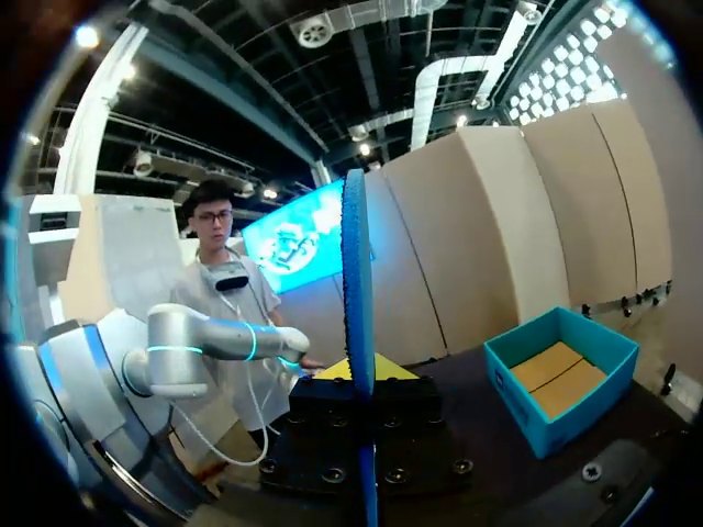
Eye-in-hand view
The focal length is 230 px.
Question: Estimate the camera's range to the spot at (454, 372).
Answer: Approximately 72 centimeters

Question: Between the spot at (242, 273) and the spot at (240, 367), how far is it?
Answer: Approximately 35 centimeters

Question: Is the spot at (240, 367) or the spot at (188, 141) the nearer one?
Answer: The spot at (240, 367)

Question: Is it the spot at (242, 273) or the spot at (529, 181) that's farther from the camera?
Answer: The spot at (529, 181)

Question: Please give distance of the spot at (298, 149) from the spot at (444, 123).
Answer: Approximately 433 centimeters

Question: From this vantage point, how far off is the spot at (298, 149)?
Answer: Approximately 543 centimeters

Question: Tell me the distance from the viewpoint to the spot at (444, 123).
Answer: Approximately 565 centimeters

